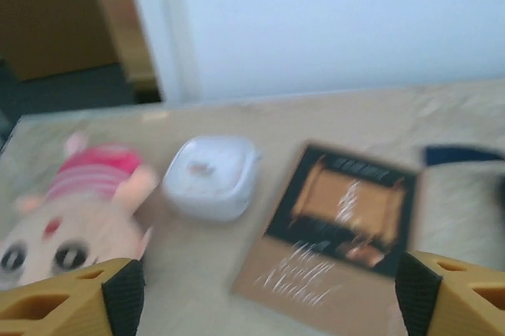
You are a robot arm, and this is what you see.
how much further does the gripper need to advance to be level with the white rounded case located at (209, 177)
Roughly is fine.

23 cm

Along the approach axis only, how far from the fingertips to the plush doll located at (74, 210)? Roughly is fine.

14 cm

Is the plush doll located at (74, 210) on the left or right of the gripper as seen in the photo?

left

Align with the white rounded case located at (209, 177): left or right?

left

